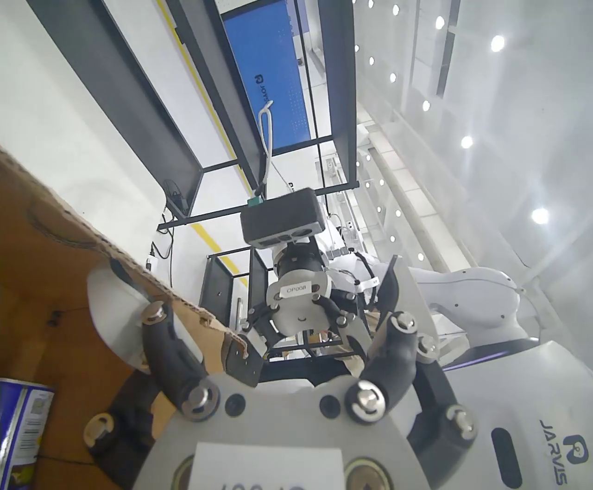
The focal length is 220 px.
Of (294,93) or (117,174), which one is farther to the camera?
(294,93)

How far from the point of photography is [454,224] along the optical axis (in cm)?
450.7

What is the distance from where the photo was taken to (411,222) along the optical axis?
15.732 feet

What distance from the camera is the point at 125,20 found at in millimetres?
1432

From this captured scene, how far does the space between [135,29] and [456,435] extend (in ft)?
8.417

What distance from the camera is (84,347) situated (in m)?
0.218

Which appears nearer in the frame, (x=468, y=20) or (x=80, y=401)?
(x=80, y=401)

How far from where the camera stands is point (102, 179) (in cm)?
35.9

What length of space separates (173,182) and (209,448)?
0.992m

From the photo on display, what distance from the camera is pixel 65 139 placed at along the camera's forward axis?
11.86 inches

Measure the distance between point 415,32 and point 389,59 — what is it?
76.6 cm

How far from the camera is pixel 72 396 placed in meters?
0.190

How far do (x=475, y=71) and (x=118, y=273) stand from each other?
17.808ft

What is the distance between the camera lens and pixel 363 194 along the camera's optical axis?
5.376 meters

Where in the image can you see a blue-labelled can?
(20,427)

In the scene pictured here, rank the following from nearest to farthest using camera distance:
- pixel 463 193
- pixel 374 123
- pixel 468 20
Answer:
pixel 468 20 → pixel 463 193 → pixel 374 123

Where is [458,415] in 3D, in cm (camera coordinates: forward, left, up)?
(6.4, -5.5, -5.2)

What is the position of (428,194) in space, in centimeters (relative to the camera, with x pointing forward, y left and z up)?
(461.6, -308.7, 115.3)
